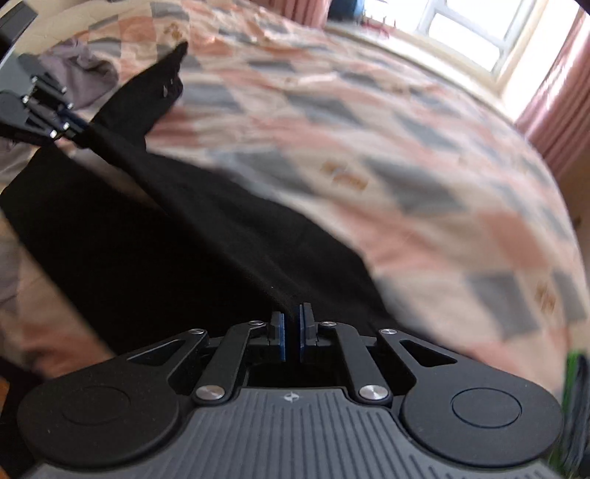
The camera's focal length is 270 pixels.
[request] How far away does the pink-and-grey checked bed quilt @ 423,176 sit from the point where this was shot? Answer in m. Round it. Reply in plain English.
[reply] Relative to the camera, the pink-and-grey checked bed quilt @ 423,176 sits at a depth of 0.46 metres.
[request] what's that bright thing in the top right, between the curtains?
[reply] a window
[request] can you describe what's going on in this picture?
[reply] a robot gripper is reaching over a bed, where a black piece of clothing is spread out on a patterned cover. another gripper at the upper left seems to be holding part of the fabric up. there's a bright window with pink curtains in the background.
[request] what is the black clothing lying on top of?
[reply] the patterned bed cover
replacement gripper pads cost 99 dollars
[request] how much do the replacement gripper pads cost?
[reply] the replacement gripper pads cost 99 dollars.
